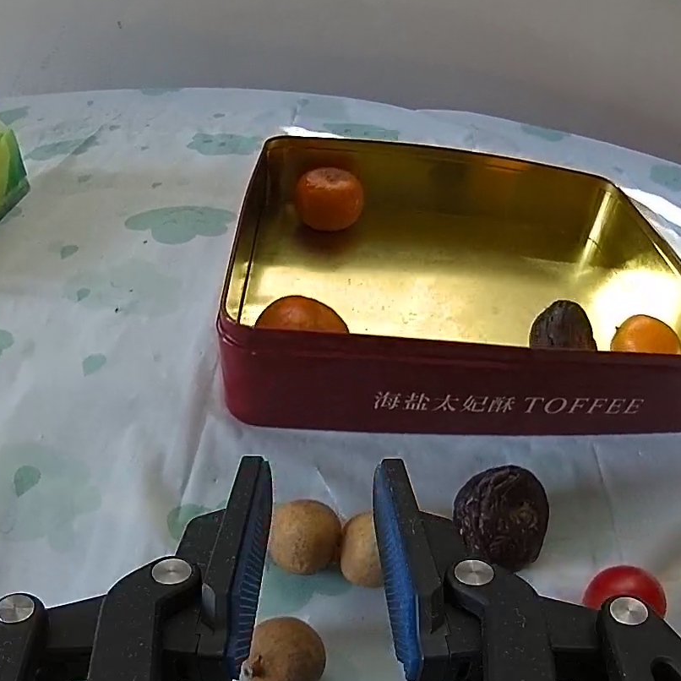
Is the orange located at (328, 198) narrow enough to be grasped by fingers that can open only to 5.2 cm? (Y/N)
Y.
The wrinkled dark fruit located at (502, 503) is the goal; which way does the orange located at (328, 198) move relative to the camera: farther or closer?
Closer.
For the wrinkled dark fruit located at (502, 503) to end up at the orange located at (328, 198), does it shift right or left?
Left.
